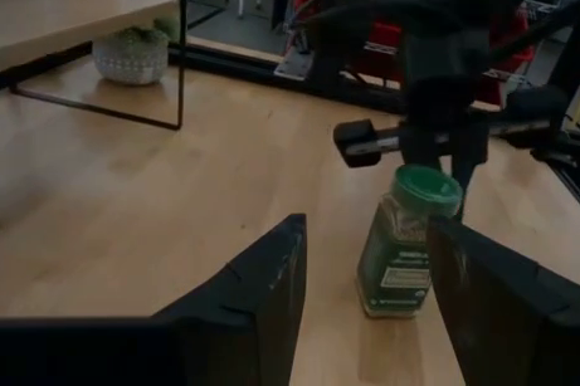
TCP to the green-lidded jar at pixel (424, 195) along tool axis (millimeters): 126
side offset from the fingertips to the green-lidded jar (millimeters): 45 right
